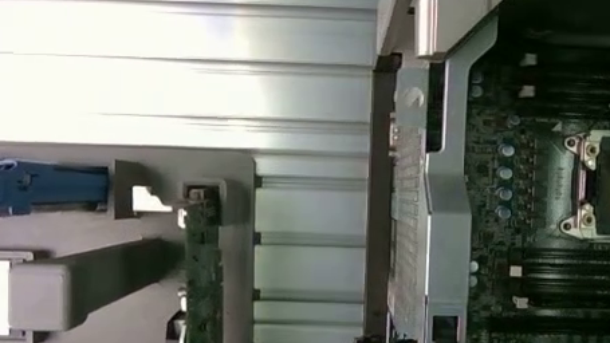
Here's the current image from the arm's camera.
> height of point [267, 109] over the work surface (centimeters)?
approximately 0.0 cm
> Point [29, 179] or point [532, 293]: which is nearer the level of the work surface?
point [532, 293]
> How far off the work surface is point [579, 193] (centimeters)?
approximately 1.7 cm
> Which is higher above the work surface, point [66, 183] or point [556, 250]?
point [66, 183]
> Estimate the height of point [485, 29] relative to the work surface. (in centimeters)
approximately 14.9 cm
